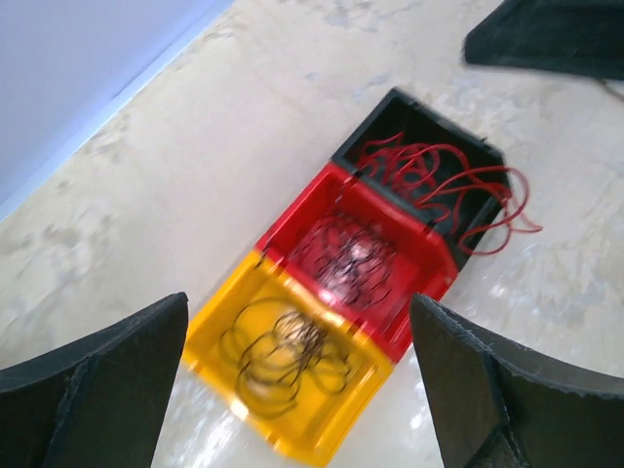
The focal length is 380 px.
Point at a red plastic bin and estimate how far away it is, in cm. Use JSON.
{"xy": [419, 265], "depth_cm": 42.8}
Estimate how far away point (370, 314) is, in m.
0.421
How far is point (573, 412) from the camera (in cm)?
5.5
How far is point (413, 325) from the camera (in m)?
0.141
